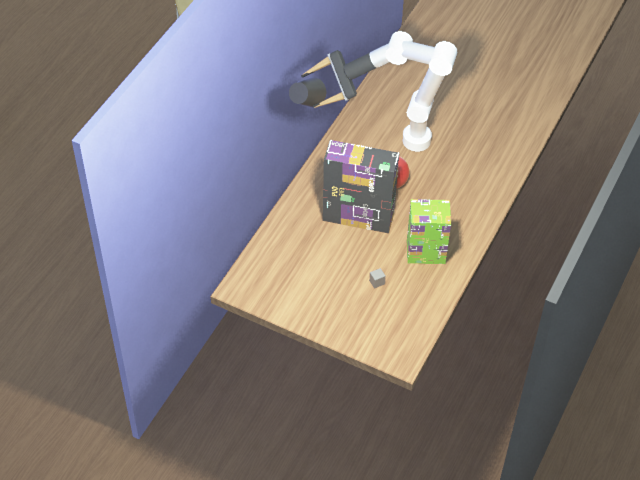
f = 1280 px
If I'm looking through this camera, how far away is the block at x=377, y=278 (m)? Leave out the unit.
2.88
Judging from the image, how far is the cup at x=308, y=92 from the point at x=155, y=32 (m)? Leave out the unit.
1.72
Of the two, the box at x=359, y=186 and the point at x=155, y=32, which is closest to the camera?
box at x=359, y=186
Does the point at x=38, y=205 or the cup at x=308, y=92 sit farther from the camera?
point at x=38, y=205
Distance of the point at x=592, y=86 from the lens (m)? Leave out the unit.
4.54
